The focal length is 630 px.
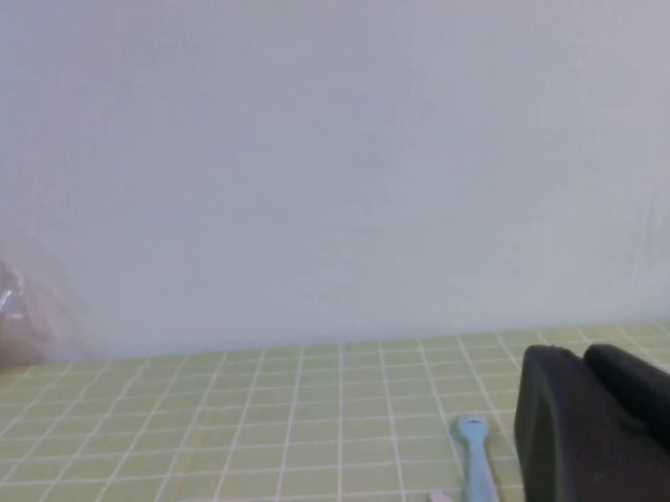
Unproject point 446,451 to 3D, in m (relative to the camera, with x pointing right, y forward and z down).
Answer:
(0.092, 0.541, 0.165)

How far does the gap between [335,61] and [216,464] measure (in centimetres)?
41.5

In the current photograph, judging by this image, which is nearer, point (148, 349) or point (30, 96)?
point (30, 96)

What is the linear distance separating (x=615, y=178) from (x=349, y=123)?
30.9 cm

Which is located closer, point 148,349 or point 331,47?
point 331,47

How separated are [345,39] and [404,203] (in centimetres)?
19.1

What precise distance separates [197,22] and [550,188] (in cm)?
42.5

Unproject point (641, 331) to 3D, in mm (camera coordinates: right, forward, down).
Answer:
(364, 769, 89)

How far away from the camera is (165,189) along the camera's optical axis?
726 mm

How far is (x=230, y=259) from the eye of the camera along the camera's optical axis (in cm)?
76.0

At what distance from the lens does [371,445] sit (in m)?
0.561

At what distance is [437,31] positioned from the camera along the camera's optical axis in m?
0.660

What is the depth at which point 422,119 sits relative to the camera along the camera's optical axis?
0.695m

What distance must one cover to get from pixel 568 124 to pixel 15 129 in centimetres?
60.4

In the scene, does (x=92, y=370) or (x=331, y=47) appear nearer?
(x=331, y=47)

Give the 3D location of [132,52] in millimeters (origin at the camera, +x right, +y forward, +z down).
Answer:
(-213, 667, -213)

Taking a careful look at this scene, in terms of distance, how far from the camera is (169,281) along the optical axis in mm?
771

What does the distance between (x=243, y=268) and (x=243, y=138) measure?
15.7cm

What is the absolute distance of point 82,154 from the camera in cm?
71.0

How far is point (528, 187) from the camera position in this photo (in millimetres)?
729

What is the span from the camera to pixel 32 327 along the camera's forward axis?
793 mm
